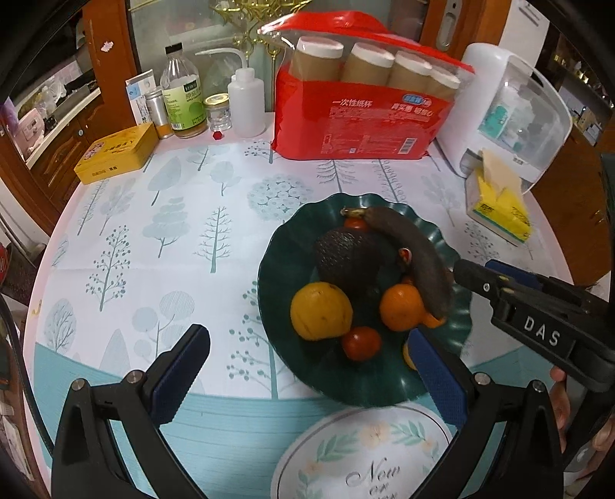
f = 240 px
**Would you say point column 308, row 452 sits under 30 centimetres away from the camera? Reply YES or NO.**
YES

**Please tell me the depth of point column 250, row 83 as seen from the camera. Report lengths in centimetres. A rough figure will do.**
~29 centimetres

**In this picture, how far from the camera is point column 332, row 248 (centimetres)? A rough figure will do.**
~21 centimetres

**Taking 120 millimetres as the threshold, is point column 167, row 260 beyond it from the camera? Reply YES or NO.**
YES

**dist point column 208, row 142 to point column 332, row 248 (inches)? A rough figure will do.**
~13 inches

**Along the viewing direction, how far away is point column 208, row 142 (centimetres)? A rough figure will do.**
~37 centimetres

